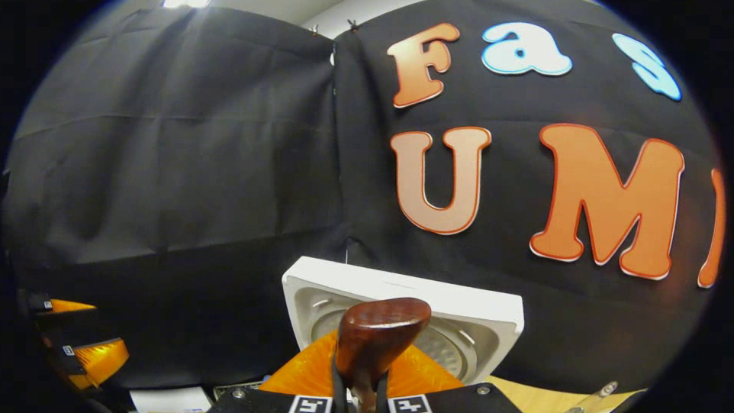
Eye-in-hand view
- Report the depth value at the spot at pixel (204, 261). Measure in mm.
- Roughly 719 millimeters.
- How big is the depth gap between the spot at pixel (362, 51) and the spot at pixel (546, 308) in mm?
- Roughly 398 millimeters.
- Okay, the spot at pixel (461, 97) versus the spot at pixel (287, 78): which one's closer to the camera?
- The spot at pixel (461, 97).
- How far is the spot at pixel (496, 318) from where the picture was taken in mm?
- Roughly 137 millimeters.
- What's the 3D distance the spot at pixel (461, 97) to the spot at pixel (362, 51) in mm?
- Roughly 525 millimeters.
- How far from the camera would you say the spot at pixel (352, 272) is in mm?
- Roughly 205 millimeters.
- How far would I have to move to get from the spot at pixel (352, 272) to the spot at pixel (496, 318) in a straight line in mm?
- Roughly 127 millimeters.
